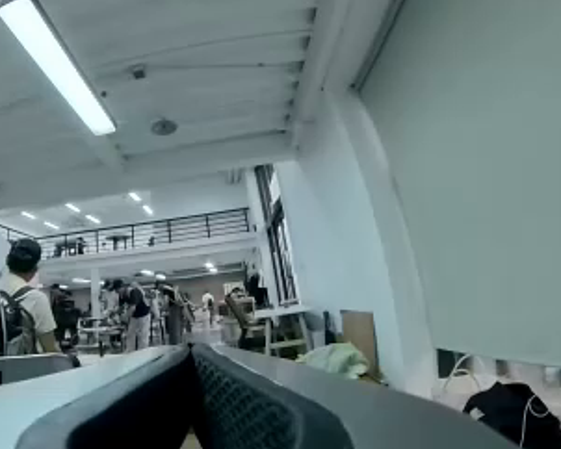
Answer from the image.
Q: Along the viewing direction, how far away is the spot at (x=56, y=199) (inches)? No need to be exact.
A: 95 in
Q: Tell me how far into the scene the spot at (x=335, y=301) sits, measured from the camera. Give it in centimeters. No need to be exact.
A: 264 cm
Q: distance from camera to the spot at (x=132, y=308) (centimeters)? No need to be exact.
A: 373 cm
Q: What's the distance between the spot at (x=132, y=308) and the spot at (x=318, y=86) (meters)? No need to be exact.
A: 3.79 m
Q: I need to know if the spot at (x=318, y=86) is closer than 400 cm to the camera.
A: yes
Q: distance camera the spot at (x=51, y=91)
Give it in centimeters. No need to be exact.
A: 141 cm
